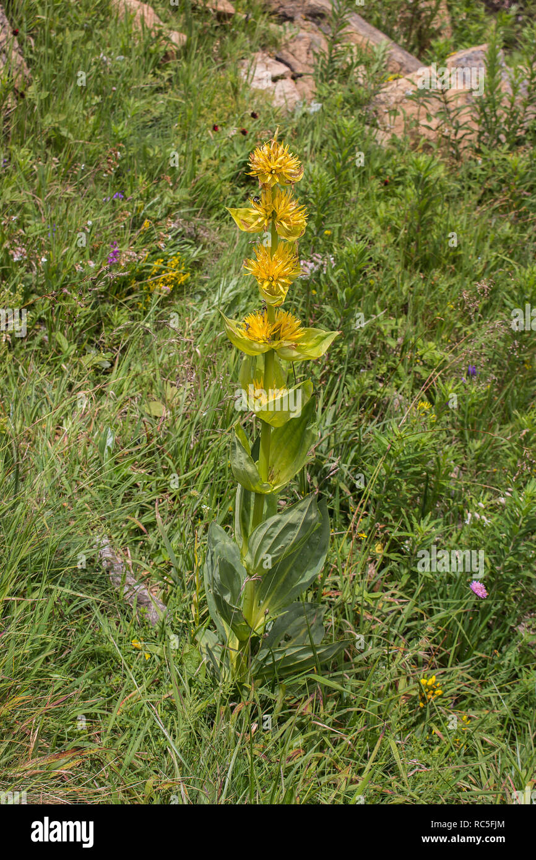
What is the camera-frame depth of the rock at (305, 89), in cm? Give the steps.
Edges: (308, 74), (308, 102)
Physical size across the view ≈ 25.5 cm
Apparent size = 102 − 74 = 28 px
Focal length ≈ 610 px
Distance = focal length × physical size ÷ apparent size = 610 × 25.5 ÷ 28 = 555.5 cm
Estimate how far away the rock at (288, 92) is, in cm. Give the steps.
Edges: (287, 78), (287, 110)
Physical size across the view ≈ 29.2 cm
Apparent size = 110 − 78 = 32 px
Distance = focal length × physical size ÷ apparent size = 610 × 29.2 ÷ 32 = 556.6 cm
